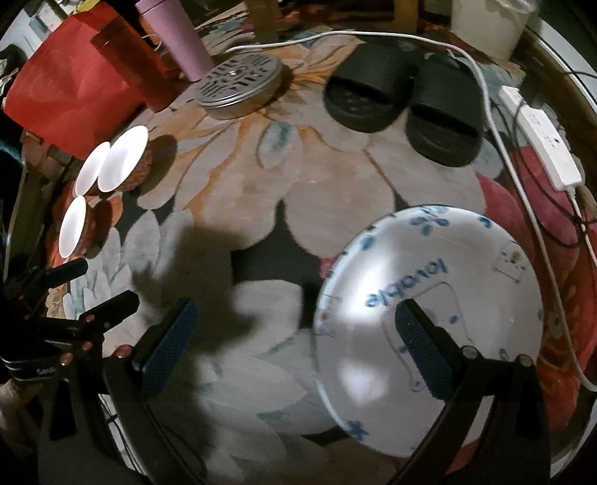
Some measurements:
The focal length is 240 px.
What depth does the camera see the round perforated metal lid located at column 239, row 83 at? approx. 26.1cm
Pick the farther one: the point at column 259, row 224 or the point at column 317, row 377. the point at column 259, row 224
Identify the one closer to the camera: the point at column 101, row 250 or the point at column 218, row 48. the point at column 101, row 250
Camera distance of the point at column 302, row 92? approx. 27.9cm
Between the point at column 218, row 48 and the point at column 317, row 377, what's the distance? approx. 61.4cm
